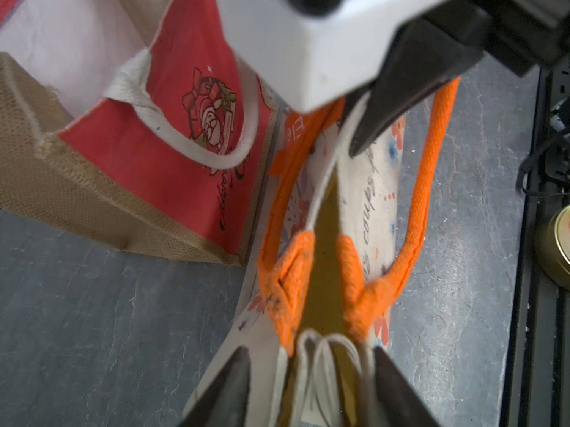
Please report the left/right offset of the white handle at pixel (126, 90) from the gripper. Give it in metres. Left: 0.099 m
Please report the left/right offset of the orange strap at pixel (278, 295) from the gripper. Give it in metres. Left: 0.012 m
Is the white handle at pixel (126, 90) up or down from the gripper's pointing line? Up
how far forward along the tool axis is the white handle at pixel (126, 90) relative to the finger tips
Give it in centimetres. 8.8 cm
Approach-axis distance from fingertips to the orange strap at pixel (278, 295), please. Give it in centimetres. 1.1 cm
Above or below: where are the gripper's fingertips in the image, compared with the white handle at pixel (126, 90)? Below
